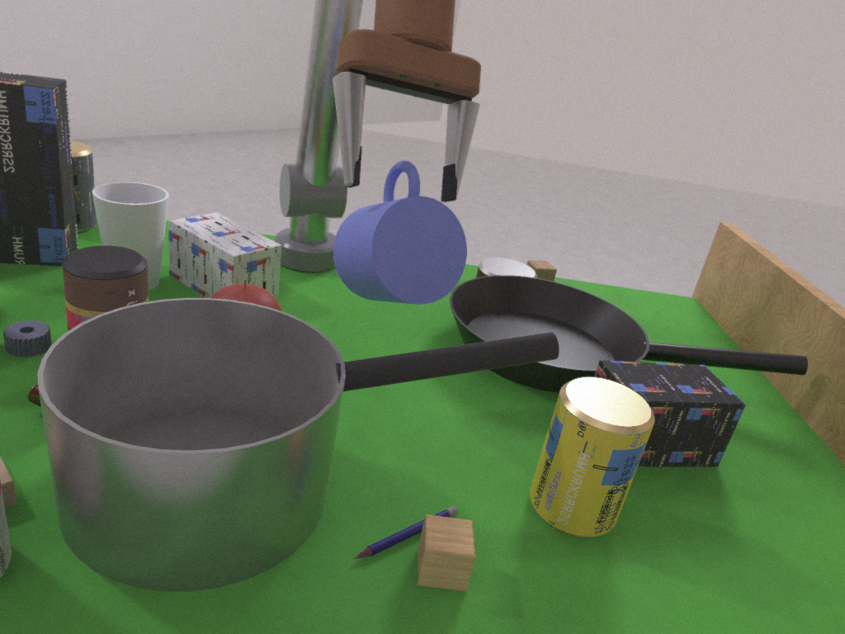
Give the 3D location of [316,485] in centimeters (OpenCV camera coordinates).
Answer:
(-7.4, 11.8, 46.7)

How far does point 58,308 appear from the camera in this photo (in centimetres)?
72.0

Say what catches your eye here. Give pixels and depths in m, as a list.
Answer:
- gear [27, 338]: 0.625 m
- mug [401, 246]: 0.554 m

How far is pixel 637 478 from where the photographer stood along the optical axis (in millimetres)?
617

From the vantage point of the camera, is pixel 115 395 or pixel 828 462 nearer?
pixel 115 395

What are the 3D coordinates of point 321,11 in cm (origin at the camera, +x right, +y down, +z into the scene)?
(-11.3, -34.3, 74.7)

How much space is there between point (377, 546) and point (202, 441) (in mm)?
181

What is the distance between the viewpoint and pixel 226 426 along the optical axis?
22.89 inches

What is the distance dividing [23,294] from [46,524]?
14.48 inches

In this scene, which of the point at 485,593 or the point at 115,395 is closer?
the point at 485,593

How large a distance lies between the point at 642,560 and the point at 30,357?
576 millimetres

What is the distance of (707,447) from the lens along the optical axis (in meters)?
0.64

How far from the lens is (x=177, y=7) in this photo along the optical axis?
3.81 metres

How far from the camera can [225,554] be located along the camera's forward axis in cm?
42.6

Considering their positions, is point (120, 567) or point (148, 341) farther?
point (148, 341)

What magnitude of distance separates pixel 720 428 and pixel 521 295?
1.098 feet

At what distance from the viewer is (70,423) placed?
0.39 metres

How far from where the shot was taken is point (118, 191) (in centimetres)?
77.8
